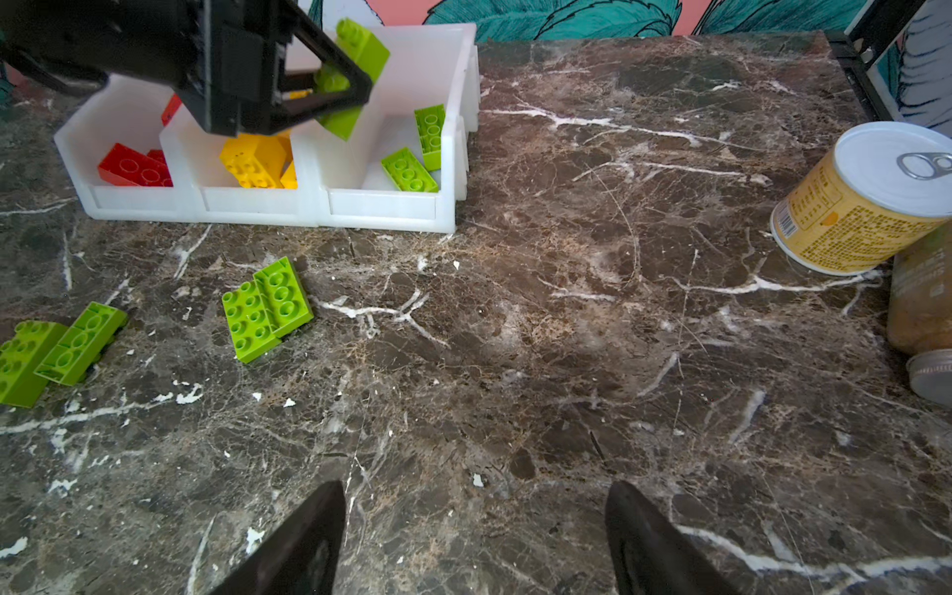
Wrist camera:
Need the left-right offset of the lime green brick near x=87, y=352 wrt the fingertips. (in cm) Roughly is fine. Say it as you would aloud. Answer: Thirty-one centimetres to the left
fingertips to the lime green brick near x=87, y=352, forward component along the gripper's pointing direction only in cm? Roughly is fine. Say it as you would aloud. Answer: Seventeen centimetres
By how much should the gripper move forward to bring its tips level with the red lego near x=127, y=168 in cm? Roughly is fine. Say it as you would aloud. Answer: Twenty-eight centimetres
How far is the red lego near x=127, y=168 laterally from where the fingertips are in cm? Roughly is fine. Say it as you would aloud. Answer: Thirty-three centimetres to the left
